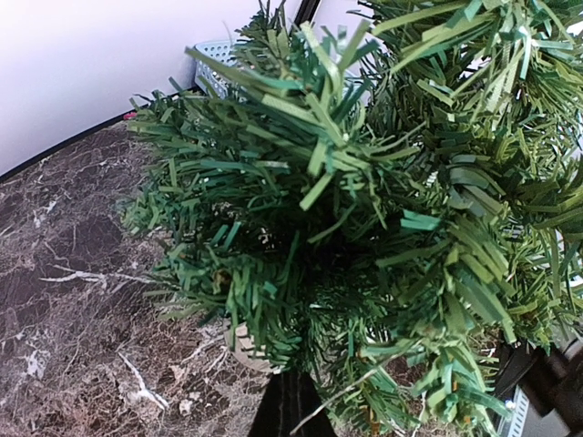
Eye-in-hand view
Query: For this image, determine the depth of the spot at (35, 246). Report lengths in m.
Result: 0.281
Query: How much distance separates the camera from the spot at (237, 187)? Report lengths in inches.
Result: 4.1
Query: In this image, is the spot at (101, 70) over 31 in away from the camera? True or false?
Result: false
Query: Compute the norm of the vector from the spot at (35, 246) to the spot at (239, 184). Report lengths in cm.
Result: 32.7
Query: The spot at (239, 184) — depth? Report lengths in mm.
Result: 104
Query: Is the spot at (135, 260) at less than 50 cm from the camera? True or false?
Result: true
